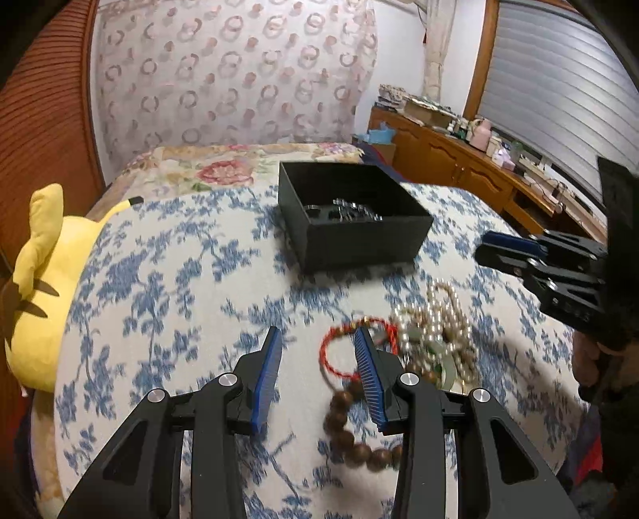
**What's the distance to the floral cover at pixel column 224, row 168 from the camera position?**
100.4 cm

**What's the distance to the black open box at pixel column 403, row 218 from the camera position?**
20.5 cm

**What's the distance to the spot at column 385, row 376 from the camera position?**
7.9 cm

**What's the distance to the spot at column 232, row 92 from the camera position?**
145.2 cm

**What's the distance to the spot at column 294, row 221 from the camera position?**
22.2 cm

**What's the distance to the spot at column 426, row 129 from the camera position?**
143.2 cm

